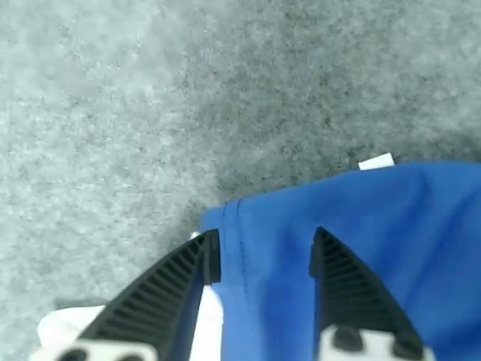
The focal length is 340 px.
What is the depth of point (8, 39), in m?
0.185
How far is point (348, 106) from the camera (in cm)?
15.4
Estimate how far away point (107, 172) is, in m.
0.182
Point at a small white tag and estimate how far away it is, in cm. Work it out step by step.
Position in the image: (376, 160)
Endpoints: (359, 165), (393, 158)
Size in the image = sqrt((393 - 359)^2 + (165 - 158)^2) = 35 px
Actual size ≈ 1.5 cm
Depth = focal length * actual size / size in the image = 340 * 1.5 / 35 = 14.6 cm
